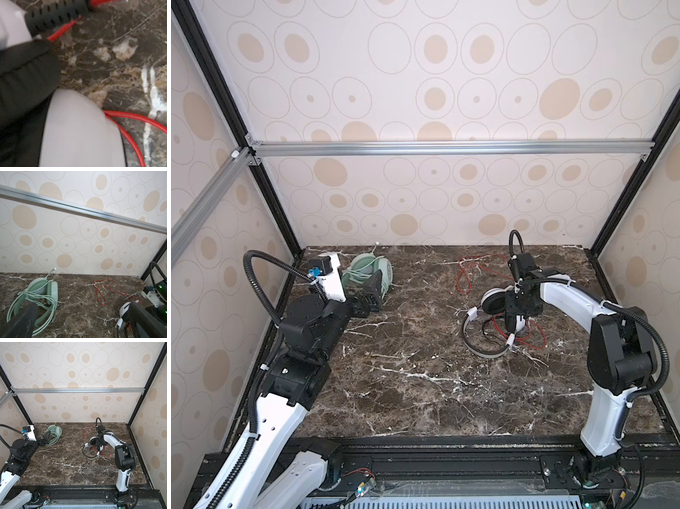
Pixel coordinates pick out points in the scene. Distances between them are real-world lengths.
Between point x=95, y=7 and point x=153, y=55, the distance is 48 mm.
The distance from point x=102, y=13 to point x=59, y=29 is 29 mm.
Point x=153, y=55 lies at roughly 154 mm from the camera.
